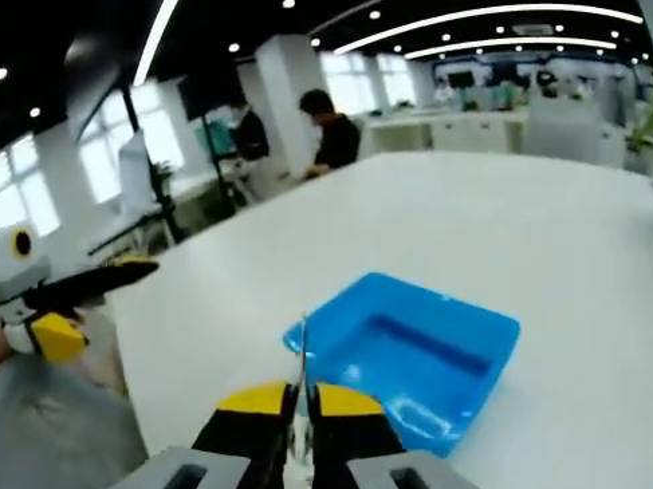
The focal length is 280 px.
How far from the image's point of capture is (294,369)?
10.54 inches

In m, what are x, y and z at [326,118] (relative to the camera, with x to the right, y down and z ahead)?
(0.013, -0.852, 1.797)

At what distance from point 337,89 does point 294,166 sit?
1933 millimetres

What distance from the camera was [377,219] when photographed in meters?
0.567

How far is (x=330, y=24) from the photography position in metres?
3.343

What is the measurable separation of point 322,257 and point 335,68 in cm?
529.4

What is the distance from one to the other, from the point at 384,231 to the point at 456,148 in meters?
2.321

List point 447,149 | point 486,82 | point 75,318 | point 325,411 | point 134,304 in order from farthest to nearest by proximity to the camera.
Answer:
point 486,82, point 447,149, point 134,304, point 75,318, point 325,411

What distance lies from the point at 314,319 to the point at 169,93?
4.436 m

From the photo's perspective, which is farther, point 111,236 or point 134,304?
point 111,236

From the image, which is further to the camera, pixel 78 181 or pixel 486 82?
pixel 486 82

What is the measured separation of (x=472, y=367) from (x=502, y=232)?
11.09 inches

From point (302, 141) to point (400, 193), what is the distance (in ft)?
11.137

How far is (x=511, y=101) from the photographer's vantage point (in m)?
3.685

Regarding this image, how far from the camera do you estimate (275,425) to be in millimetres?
68

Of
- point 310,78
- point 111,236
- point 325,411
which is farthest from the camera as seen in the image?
point 310,78

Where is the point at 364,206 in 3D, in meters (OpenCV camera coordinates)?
(0.087, -0.086, 0.646)

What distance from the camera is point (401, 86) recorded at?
5293 millimetres

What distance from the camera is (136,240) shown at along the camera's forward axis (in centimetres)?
197.6

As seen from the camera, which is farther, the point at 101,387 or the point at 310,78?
the point at 310,78

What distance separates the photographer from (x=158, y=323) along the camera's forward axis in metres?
0.386

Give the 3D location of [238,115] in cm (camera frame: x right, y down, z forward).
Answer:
(-80.5, -121.0, 237.3)

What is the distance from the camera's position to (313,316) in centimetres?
25.6
